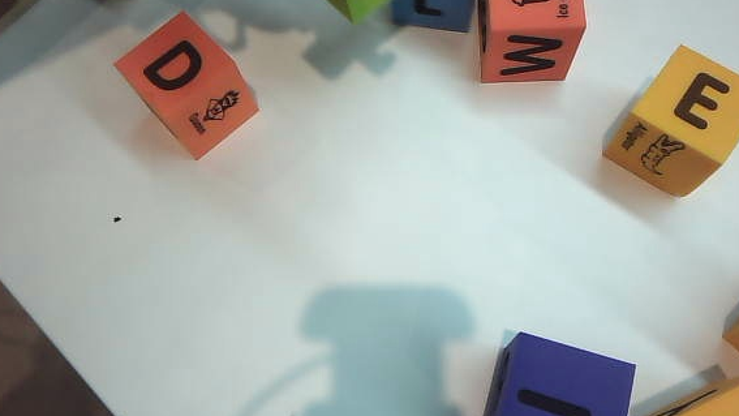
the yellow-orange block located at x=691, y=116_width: 0.05 meters
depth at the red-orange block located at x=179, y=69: 0.33 meters
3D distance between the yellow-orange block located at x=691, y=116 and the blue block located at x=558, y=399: 0.16 meters
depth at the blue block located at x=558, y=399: 0.26 meters
